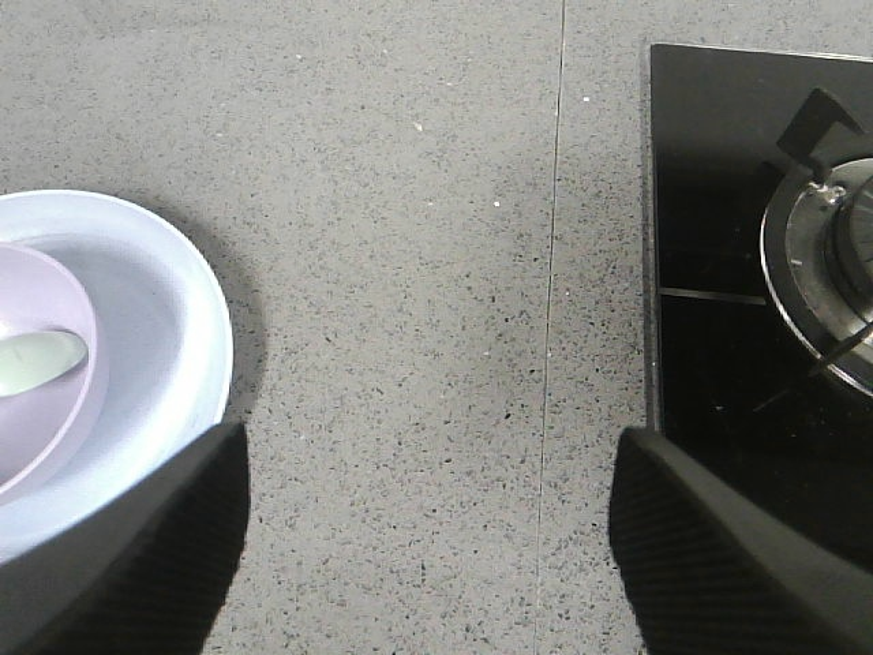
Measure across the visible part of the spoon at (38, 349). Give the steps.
Real span ~ 2.8 cm
Edges: (34, 331), (46, 382)
Apparent span = sqrt((46 - 34)**2 + (382 - 331)**2) = 52 px
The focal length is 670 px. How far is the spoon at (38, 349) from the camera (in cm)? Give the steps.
Depth = focal length * real span / apparent span = 670 * 2.8 / 52 = 36.1 cm
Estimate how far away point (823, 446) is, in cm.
34.8
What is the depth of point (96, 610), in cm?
6.7
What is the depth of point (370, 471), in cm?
34.5
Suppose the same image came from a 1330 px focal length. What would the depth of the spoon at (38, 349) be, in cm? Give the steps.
Depth = focal length * real span / apparent span = 1330 * 2.8 / 52 = 71.6 cm
